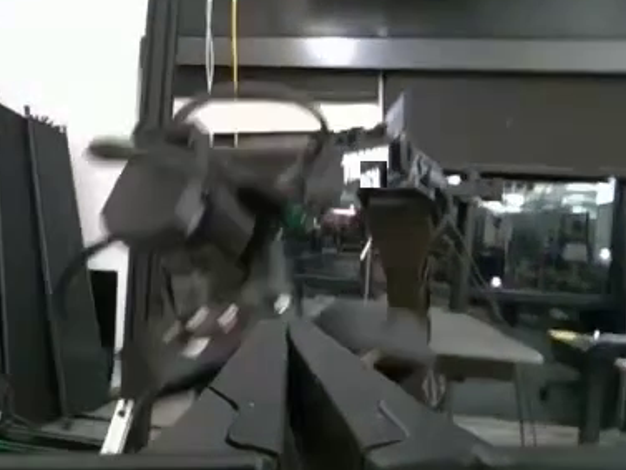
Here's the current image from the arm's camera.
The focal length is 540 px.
Q1. Report the depth value at pixel (560, 75).
A1. 3.58 metres

Q2. Please identify which of pixel (304, 9) and pixel (198, 427) is nearest the camera.
A2. pixel (198, 427)

Q3. Can you see whether pixel (502, 10) or pixel (610, 342) is farther from the camera?
A3. pixel (502, 10)

Q4. How far away does pixel (238, 178) sit from the point where this was shot?
A4. 0.28 metres

Q5. Please tell me the depth of pixel (309, 83) as seen from the camera.
A5. 3.58 metres

Q6. What's the straight distance from pixel (198, 427) over to pixel (238, 178)?
A6. 0.22 metres

